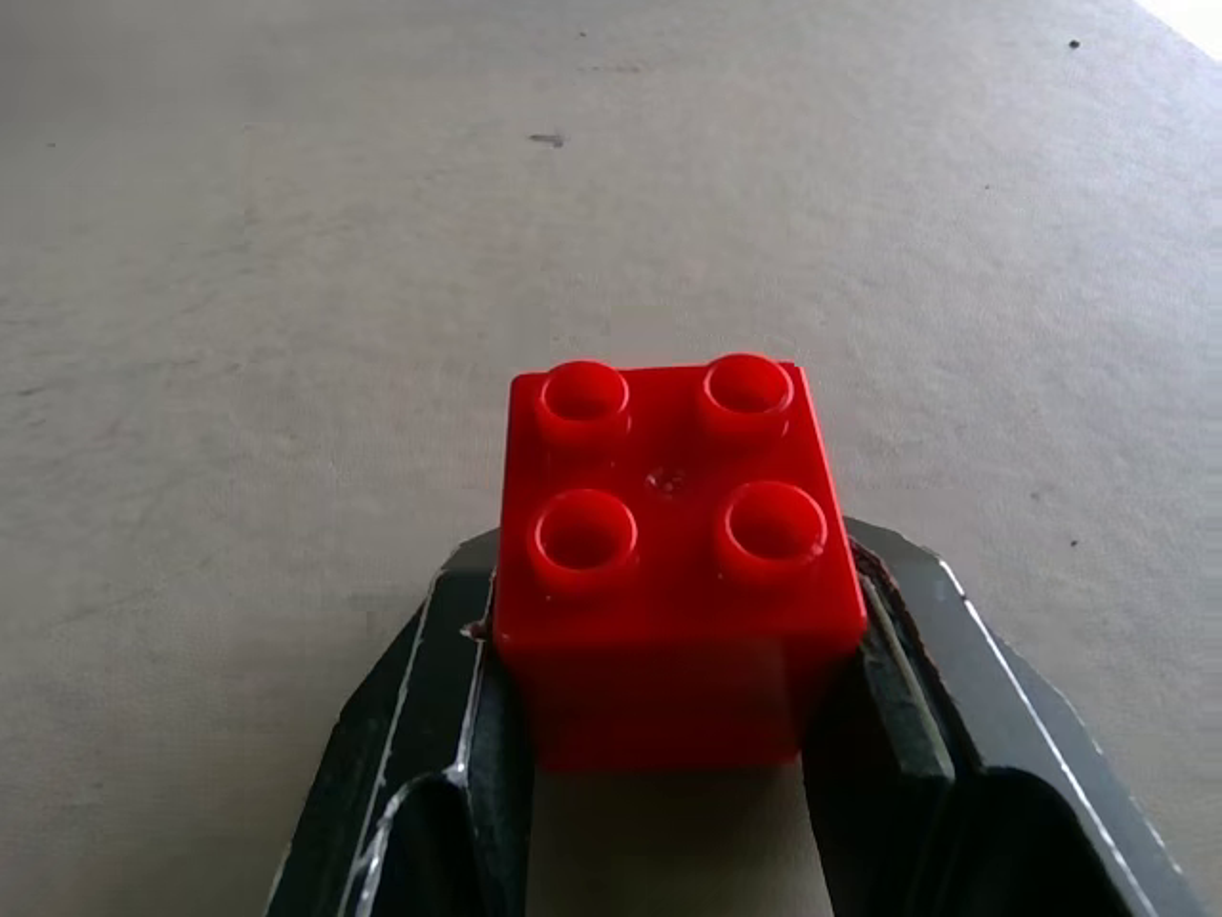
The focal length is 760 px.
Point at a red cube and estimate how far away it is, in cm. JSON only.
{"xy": [680, 612], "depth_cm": 6.3}
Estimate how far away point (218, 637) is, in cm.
10.0
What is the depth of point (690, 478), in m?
0.072
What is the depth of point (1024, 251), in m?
0.143
